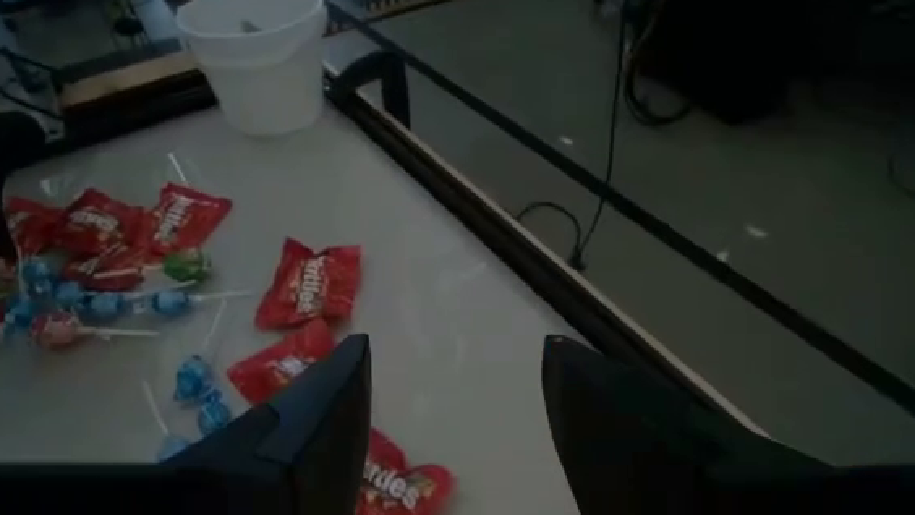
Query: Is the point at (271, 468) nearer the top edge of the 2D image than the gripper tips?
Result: No.
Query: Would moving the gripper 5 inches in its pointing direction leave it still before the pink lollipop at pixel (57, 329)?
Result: Yes.
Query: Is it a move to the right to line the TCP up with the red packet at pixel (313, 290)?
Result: No.
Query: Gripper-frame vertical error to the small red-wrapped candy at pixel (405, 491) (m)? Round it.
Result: Down 0.16 meters.
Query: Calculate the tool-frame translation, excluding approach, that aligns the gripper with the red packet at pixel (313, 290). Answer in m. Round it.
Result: Left 0.09 meters, down 0.10 meters.
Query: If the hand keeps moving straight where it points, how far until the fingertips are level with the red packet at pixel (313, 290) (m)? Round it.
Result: 0.27 meters.
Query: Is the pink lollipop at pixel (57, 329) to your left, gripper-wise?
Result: Yes.
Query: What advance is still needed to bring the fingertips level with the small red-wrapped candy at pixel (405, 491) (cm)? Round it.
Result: 13 centimeters.
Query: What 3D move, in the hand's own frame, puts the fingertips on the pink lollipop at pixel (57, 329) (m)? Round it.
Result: Left 0.27 meters, down 0.12 meters, forward 0.24 meters.
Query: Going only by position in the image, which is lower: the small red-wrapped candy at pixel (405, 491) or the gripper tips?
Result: The small red-wrapped candy at pixel (405, 491).
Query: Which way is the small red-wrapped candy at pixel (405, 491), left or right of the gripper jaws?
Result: Left.
